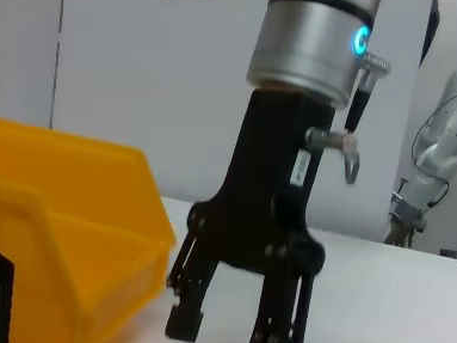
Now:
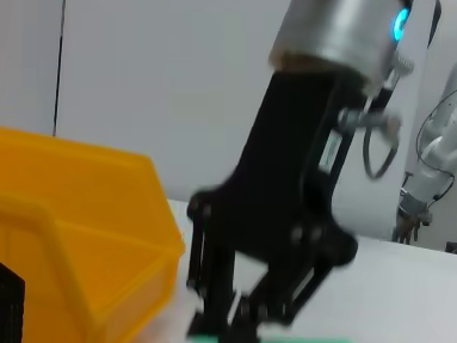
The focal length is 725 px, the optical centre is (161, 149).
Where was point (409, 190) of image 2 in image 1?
[404, 197]
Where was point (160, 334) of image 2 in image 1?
[149, 326]
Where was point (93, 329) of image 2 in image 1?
[81, 316]
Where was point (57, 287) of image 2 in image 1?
[47, 274]
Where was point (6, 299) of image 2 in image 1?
out of view
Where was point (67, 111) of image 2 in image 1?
[64, 107]
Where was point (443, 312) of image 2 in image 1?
[430, 313]
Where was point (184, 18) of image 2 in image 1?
[182, 17]
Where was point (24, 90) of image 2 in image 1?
[21, 84]
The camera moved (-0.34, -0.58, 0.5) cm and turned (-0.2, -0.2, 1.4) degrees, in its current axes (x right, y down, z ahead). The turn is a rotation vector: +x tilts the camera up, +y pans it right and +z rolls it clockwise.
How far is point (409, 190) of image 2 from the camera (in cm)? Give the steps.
Match in image 1: (404, 197)
Lens distortion: small
Without the rotation = (404, 197) rotated by (0.2, 0.2, -1.4) degrees = (408, 189)
Parallax in x = 408 - 409 = -1 px, too small to triangulate
Depth ≈ 190.3 cm
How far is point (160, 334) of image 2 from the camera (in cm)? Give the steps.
Match in image 1: (149, 326)
Lens distortion: small
Without the rotation = (149, 326) rotated by (0.2, 0.2, -1.4) degrees = (156, 324)
Parallax in y = 324 - 334 = -10 px
Pixels from centre = 324 - 149 = 175 px
Depth = (focal length × move down - pixels from centre × move ahead) / parallax = (725 × (-0.58) - 175 × 0.5) / (-10) = (-420.5 - 87.5) / (-10) = -508 / (-10) = 50.8 cm
